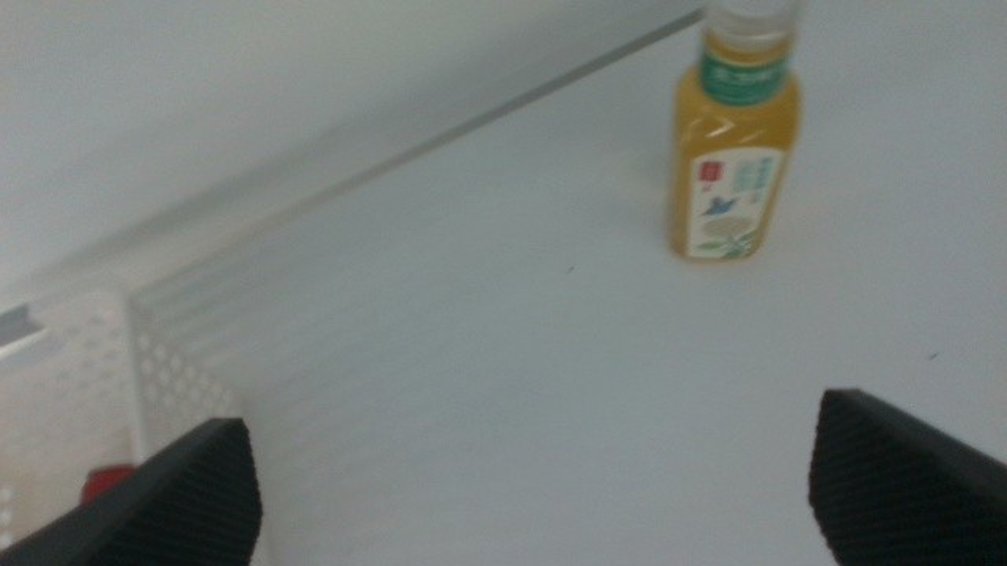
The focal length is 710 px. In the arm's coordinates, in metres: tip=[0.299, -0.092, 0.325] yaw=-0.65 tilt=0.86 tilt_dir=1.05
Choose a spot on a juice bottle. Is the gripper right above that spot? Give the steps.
Juice bottle: at (735, 150)
Spot straight below the gripper: below the picture
Gap right in the picture ≈ 0.085 m
Gap up in the picture ≈ 0.189 m
Picture right, in the arm's axes = (cos(yaw), sin(yaw)) = (cos(-0.65), sin(-0.65)) = (0.796, -0.605)
Picture up, in the arm's axes = (-sin(yaw), cos(yaw)) = (0.605, 0.796)
Move = gap right × picture right + gap up × picture up = 0.085 × (0.796, -0.605) + 0.189 × (0.605, 0.796) = (0.182, 0.099) m
New position = tip + move = (0.299, -0.092) + (0.182, 0.099) = (0.481, 0.007) m
Length of the move = √(0.182² + 0.099²) = 0.207 m
Lined up (within 0.02 m)? 0.207 ≥ 0.02, so no
